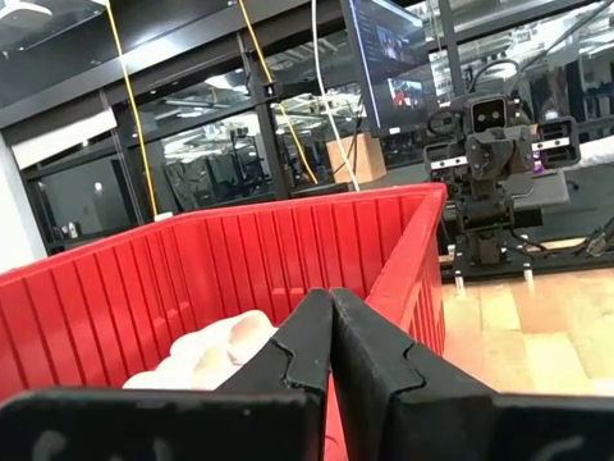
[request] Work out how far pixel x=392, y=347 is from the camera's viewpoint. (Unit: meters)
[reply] roughly 0.07 m
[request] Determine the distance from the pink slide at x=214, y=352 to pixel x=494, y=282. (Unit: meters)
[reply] roughly 0.49 m
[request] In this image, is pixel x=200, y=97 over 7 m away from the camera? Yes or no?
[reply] no
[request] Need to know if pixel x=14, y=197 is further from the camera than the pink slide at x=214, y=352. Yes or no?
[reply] yes
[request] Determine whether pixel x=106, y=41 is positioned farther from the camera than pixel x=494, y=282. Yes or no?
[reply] yes
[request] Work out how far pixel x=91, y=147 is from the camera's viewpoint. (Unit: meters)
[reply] roughly 3.75 m
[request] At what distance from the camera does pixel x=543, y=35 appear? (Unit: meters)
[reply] roughly 3.01 m
